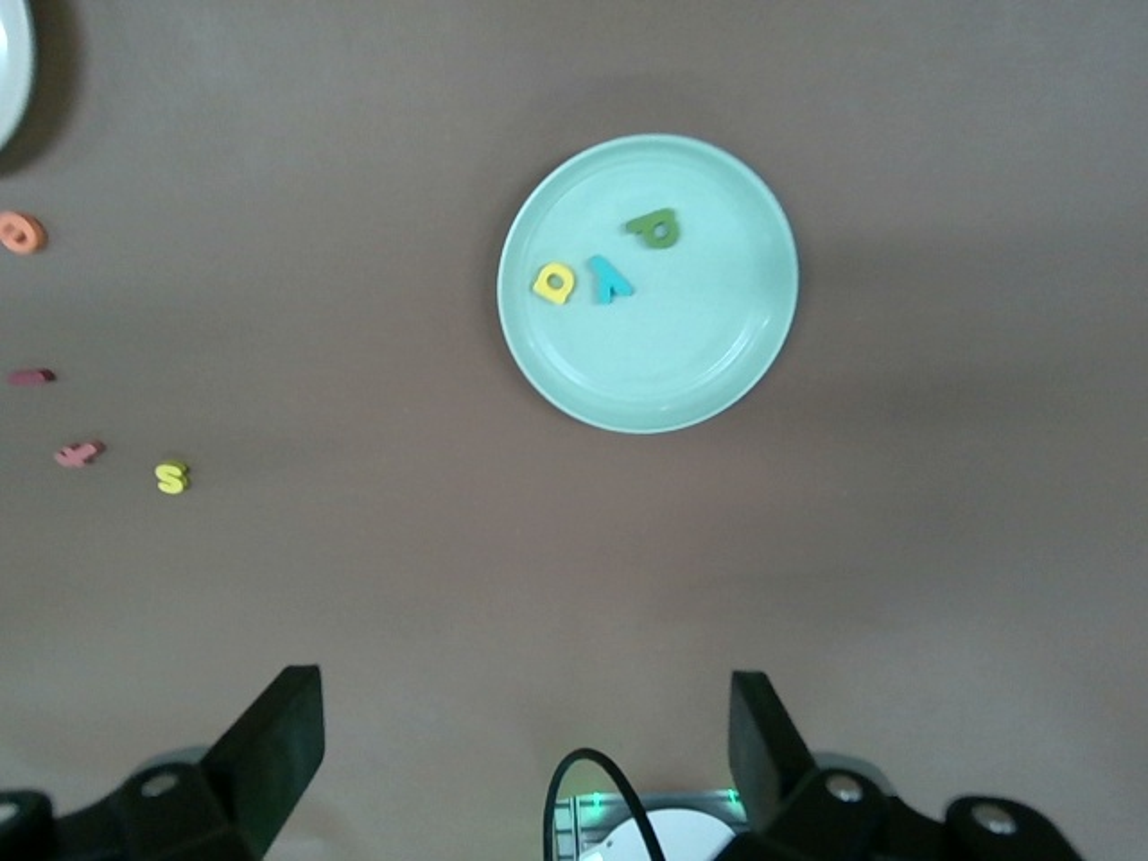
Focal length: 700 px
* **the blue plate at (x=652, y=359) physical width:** 199 millimetres.
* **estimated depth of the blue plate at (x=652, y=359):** 500 millimetres.
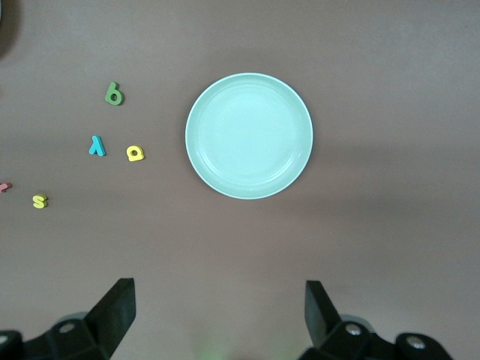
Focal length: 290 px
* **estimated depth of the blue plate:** 471 millimetres.
